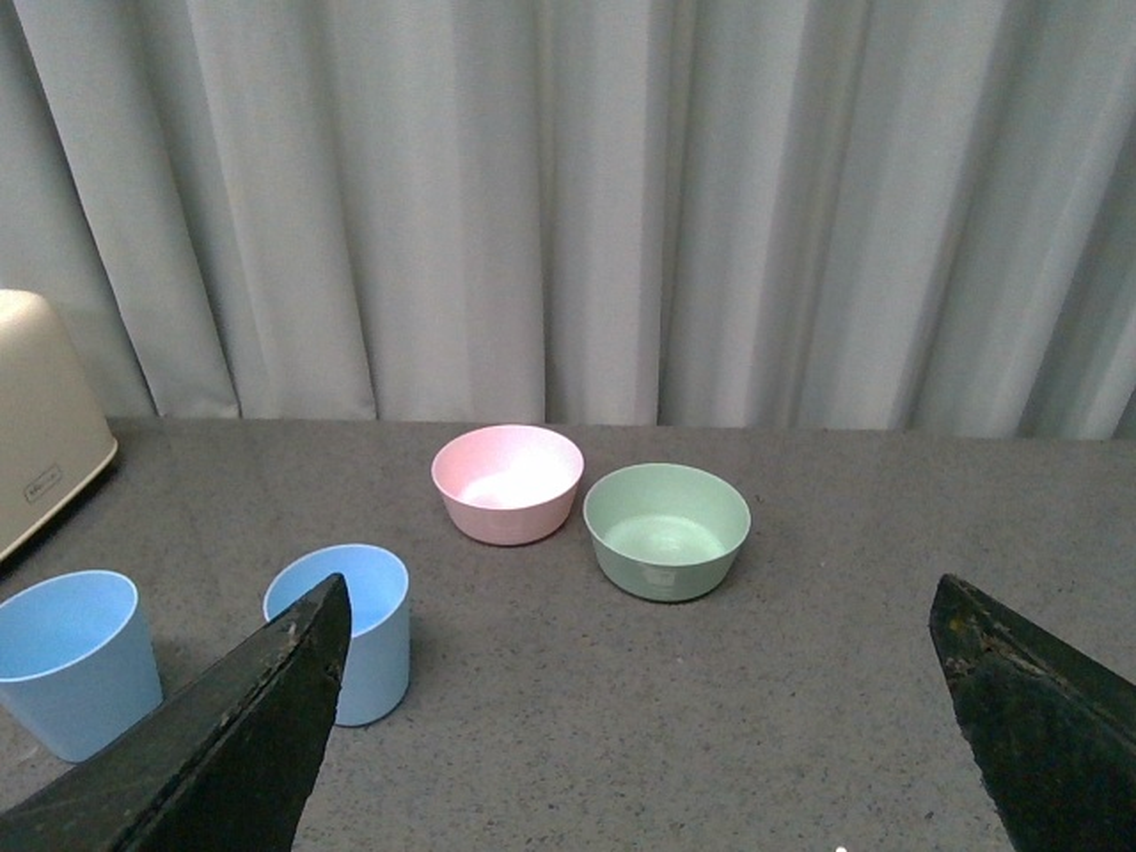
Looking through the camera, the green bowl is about 0.565 metres away.
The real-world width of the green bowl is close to 0.114 metres.
